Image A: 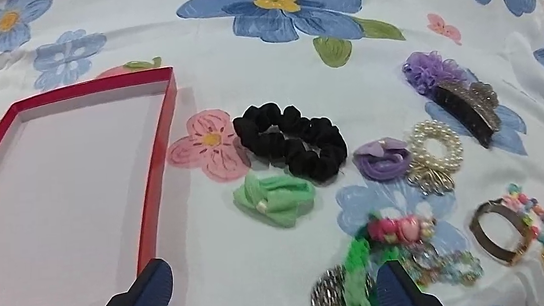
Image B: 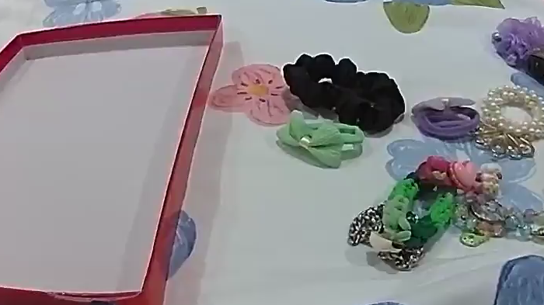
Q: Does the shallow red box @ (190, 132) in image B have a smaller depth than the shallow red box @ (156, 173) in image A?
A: no
